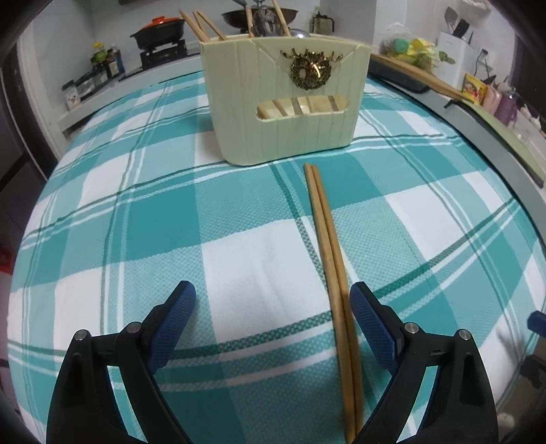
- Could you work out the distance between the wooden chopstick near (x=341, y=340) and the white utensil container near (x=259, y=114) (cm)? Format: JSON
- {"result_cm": 18.3}
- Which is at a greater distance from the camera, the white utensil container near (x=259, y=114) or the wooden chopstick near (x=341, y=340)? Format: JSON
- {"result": "white utensil container"}
